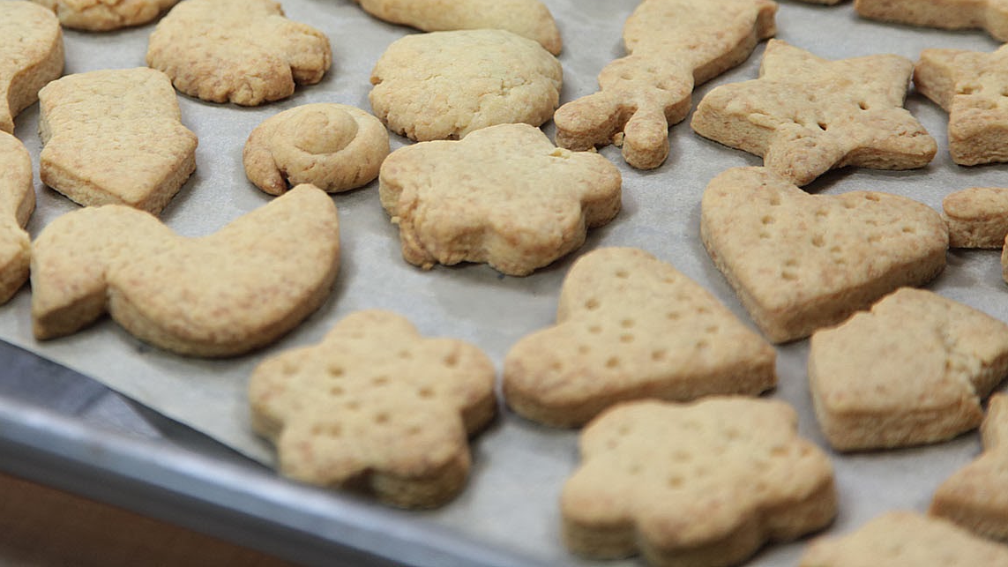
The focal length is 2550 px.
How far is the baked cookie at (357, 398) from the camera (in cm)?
59.0
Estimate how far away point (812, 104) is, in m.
0.67
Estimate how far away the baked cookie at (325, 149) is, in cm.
66.0
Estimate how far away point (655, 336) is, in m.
0.60
